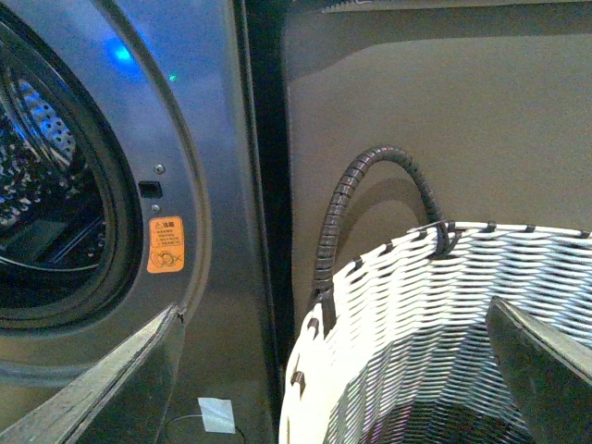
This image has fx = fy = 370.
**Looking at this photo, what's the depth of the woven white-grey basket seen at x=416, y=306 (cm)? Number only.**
34.1

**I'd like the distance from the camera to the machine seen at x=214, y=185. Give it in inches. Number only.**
11.9

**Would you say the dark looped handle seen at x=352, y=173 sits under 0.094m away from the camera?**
no

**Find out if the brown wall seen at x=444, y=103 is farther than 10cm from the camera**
yes

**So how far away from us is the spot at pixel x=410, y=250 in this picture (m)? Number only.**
0.299

